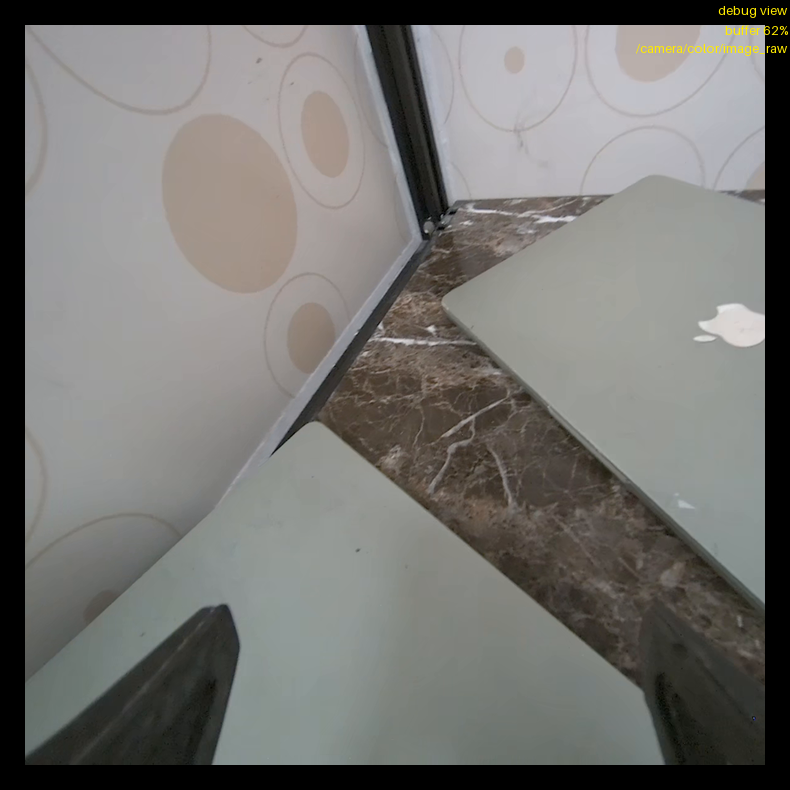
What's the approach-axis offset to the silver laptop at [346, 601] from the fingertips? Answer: 61 millimeters.
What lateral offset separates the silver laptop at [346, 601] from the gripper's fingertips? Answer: 37 millimeters to the left.
